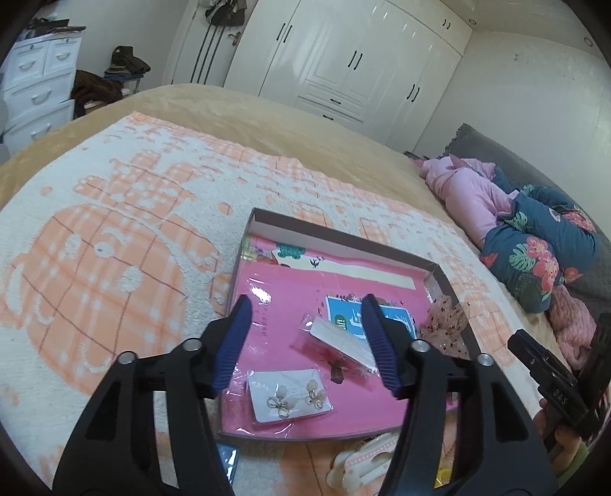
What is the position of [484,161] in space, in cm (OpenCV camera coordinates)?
(142.0, -64.3, 138.3)

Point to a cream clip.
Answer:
(359, 462)

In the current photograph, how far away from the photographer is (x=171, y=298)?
176 millimetres

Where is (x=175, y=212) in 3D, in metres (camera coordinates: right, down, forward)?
(-0.157, -0.037, 0.253)

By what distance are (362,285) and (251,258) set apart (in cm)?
14.2

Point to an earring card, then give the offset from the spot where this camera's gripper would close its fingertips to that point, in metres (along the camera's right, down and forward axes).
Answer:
(292, 395), offset (-0.009, 0.077, 0.016)

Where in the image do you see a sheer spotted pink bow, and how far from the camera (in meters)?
(447, 324), 0.253 meters

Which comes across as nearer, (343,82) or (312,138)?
(312,138)

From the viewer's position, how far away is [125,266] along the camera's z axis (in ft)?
0.564

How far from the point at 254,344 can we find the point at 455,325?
256 mm

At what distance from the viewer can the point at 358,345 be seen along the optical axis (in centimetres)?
19.6

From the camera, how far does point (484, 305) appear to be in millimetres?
386

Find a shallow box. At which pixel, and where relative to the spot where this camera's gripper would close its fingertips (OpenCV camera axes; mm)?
[255,218], offset (-58, -64, 138)

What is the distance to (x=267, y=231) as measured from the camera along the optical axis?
28.0cm

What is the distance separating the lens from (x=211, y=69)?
2.158 metres

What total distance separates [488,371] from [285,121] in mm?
1021

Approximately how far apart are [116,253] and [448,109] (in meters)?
3.108

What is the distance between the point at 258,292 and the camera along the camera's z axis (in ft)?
0.733

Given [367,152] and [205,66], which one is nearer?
[367,152]

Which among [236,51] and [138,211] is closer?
[138,211]

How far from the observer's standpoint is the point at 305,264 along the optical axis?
0.280 metres
